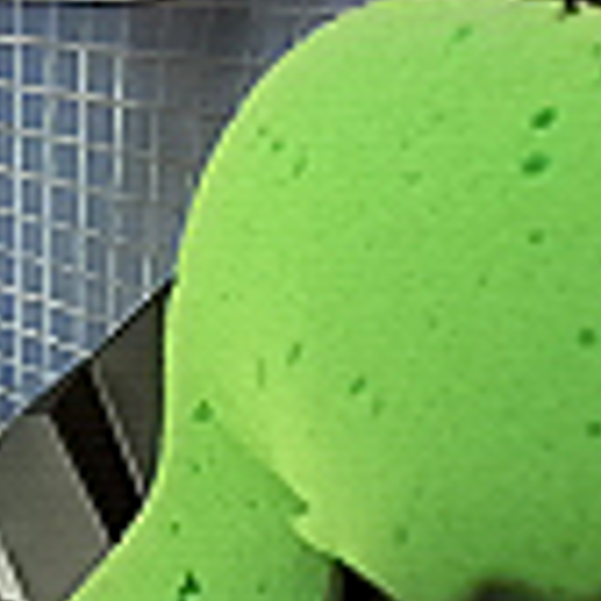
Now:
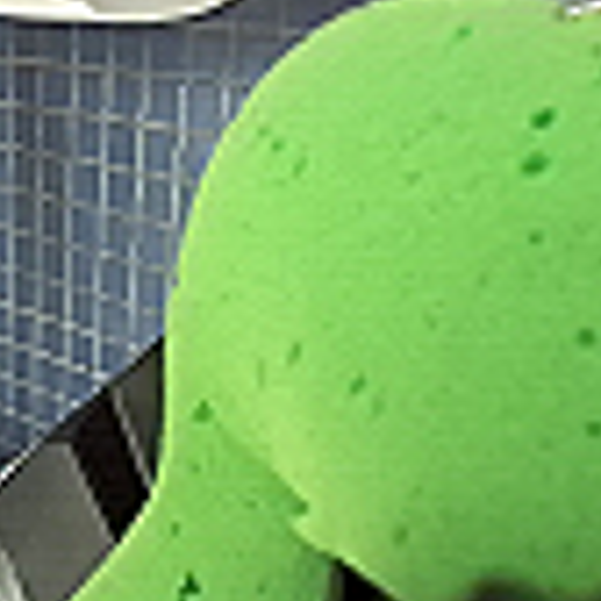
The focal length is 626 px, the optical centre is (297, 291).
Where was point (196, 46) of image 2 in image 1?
[172, 25]
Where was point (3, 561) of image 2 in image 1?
out of view
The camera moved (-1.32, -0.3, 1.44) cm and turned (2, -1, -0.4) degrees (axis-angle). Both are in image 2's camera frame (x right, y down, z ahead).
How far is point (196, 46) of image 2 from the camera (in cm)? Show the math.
Match in image 1: (172, 25)
Lens distortion: small
Corrected for the turn = (172, 25) rotated by (-2, 1, 0.4) degrees = (187, 50)
Disparity in x = 187 − 196 = -9 px, too small to triangulate
Depth ≈ 63.5 cm
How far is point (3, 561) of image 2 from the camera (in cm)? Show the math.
Match in image 1: out of view, so can't triangulate
Depth ≈ 47.5 cm
